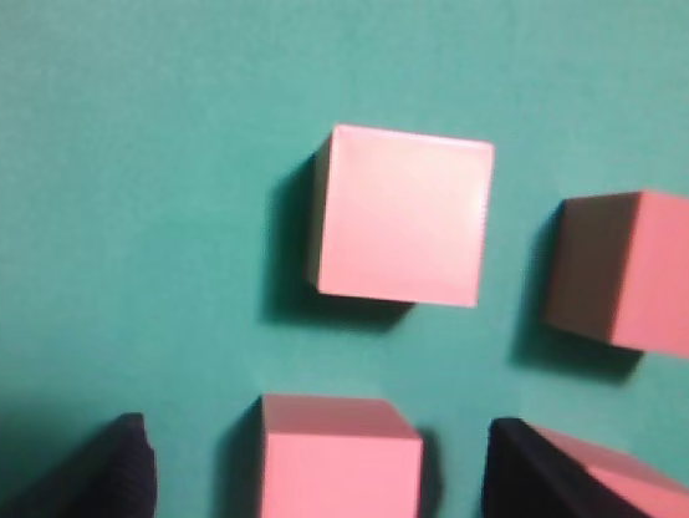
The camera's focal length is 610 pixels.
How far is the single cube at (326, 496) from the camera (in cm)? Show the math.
Real size ~ 3.0 cm
Opposite edges: (260, 494), (420, 501)
Size in the image = sqrt((420 - 260)**2 + (501 - 494)**2) = 160 px
Depth = focal length * real size / size in the image = 610 * 3.0 / 160 = 11.4 cm
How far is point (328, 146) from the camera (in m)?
0.113
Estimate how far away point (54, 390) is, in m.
0.137
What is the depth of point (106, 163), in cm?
13.6
